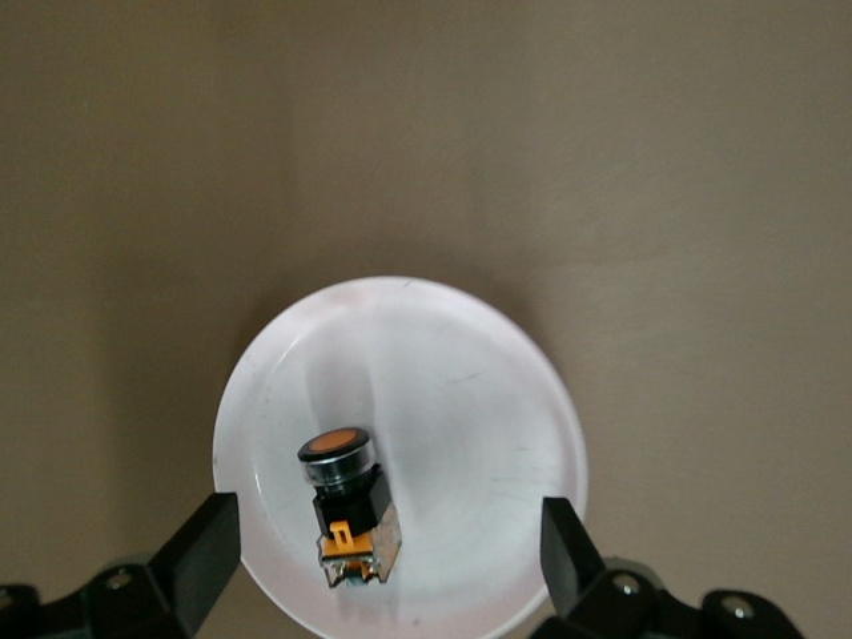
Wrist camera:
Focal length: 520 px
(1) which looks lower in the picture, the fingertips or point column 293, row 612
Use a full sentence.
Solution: Point column 293, row 612 is lower in the picture.
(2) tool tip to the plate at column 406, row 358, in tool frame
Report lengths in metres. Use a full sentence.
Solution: For the jaws to reach the plate, they need to travel 0.000 m right, 0.030 m up and 0.101 m forward.
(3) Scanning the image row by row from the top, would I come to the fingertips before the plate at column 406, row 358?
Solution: No.
